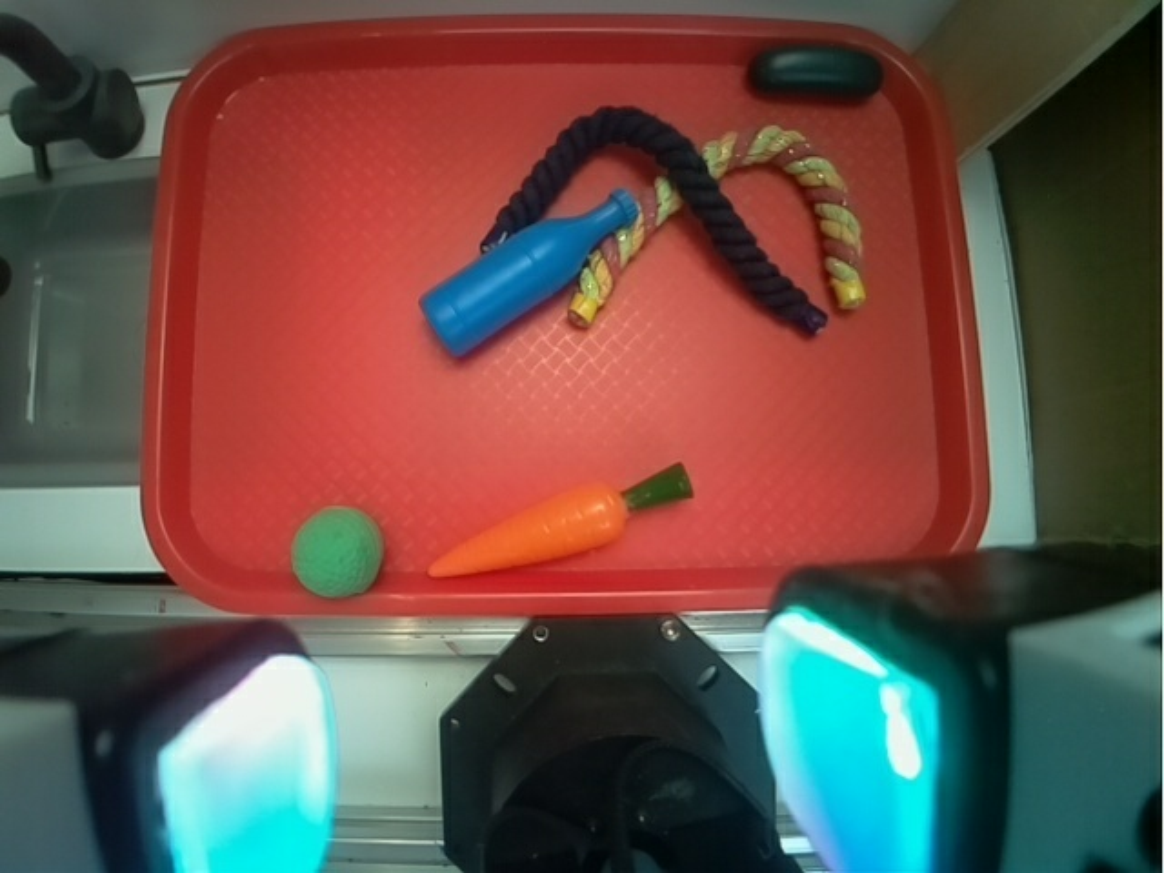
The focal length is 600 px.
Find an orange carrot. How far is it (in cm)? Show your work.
Location: (546, 530)
Edges: (429, 571), (689, 484)
Size in the image = sqrt((689 - 429)^2 + (571 - 484)^2) = 274 px
Real size ≈ 12.2 cm
Distance = focal length * real size / size in the image = 600 * 12.2 / 274 = 26.7 cm
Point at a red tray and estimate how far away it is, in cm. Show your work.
Location: (275, 362)
Edges: (150, 316), (972, 316)
Size in the image = 972 - 150 = 822 px
Real size ≈ 39.3 cm
Distance = focal length * real size / size in the image = 600 * 39.3 / 822 = 28.7 cm
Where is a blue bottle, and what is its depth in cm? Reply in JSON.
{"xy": [522, 277], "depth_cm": 25.9}
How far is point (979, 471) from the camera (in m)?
0.279
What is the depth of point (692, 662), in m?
0.247
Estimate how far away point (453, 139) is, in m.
0.293
